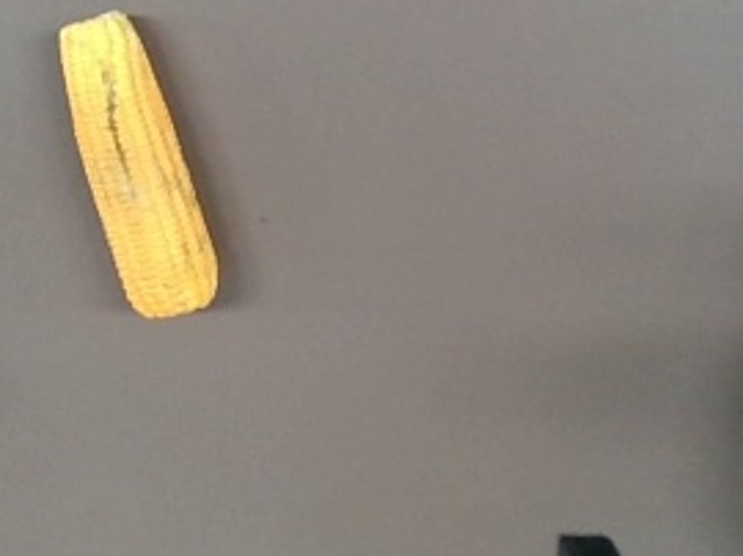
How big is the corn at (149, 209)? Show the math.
Physical span ≈ 15.1 cm
Edges: (87, 21), (184, 314)
Apparent span = √((184 - 87)² + (314 - 21)²) = 309 px
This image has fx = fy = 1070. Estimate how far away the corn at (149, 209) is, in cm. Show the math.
Distance from the camera = focal length · physical span / apparent span = 1070 · 15.1 / 309 = 52.3 cm
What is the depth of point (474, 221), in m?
0.563
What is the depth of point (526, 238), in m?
0.564
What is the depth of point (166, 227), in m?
0.520
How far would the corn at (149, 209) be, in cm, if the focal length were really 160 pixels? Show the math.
Distance from the camera = focal length · physical span / apparent span = 160 · 15.1 / 309 = 7.8 cm
